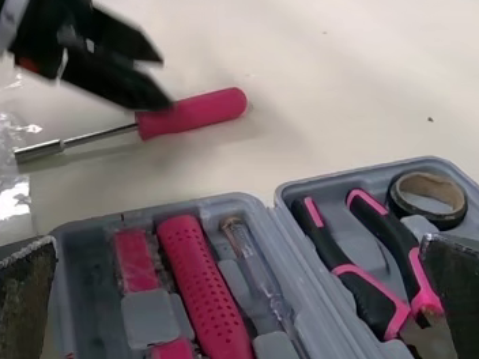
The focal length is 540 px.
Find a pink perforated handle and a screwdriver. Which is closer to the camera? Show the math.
Pink perforated handle: at (214, 316), depth ≈ 23.8 cm
Screwdriver: at (221, 105), depth ≈ 39.3 cm
Compare the depths: 23.8 < 39.3
Closer to the camera: pink perforated handle
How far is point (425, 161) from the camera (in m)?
0.33
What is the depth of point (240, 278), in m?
0.26
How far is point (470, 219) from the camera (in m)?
0.29
